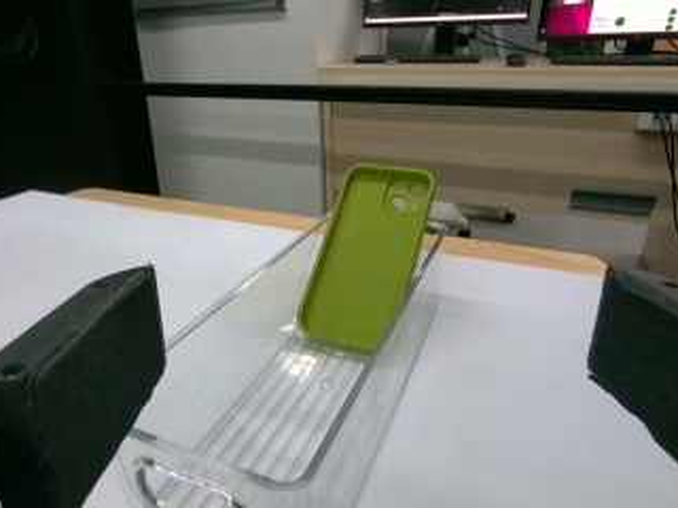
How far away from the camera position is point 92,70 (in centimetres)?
145.9

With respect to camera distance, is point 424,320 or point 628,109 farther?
point 628,109

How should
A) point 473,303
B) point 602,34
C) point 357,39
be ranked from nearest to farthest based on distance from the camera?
point 473,303
point 602,34
point 357,39

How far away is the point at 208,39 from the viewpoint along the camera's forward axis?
1565 mm

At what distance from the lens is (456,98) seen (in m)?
1.083

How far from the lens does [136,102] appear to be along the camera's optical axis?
156.1 cm

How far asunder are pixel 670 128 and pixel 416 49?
3.925ft

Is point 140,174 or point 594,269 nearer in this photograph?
point 594,269

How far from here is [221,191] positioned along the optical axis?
6.054 ft

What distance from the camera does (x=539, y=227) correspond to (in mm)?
2171

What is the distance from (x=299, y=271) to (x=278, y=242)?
173 mm

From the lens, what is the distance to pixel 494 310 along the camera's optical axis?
379 mm

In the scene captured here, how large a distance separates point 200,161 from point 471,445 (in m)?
1.757

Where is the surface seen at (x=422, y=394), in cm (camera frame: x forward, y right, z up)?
(28.8, 5.2, -8.8)

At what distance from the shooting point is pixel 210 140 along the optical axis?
1.766 metres

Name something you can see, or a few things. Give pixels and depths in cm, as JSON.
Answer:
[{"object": "case", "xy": [367, 259], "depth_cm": 35.5}, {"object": "wooden desk", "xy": [522, 128], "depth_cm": 135.8}]

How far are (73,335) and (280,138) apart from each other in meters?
1.648

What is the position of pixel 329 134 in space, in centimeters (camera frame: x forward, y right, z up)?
(159.8, -3.4, 41.6)
